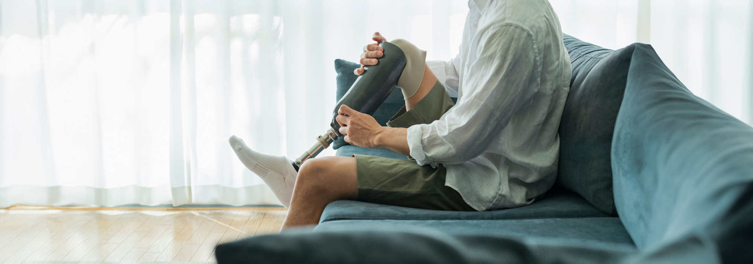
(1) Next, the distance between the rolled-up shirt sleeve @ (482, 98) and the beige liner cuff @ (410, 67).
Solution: 1.8ft
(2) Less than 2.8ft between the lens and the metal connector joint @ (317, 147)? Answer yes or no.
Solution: no
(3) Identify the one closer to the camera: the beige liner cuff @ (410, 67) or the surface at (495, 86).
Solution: the surface at (495, 86)
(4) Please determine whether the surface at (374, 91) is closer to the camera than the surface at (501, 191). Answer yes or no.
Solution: no
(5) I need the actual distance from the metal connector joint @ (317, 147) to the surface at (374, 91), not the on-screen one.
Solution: 1.1ft
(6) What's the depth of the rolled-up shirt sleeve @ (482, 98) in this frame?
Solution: 4.6ft
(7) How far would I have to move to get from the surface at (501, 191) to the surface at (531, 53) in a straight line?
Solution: 1.2ft
